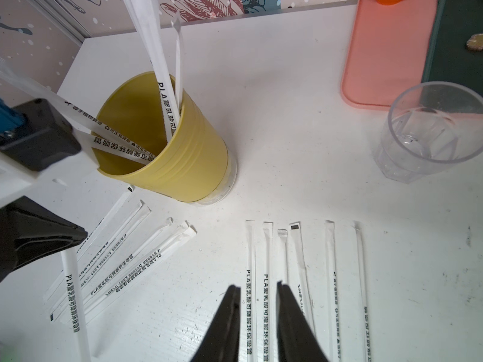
Operator: As the gripper's camera sees it, which way, up or down, to aim at the pale yellow storage container seen at (181, 157)?
Robot: up
Operator: Should the TCP slide left or right to align with the pale yellow storage container seen at (181, 157)?
Robot: left
Operator: Estimate how far from the lens the pale yellow storage container seen at (181, 157) is.
Robot: 20.2cm
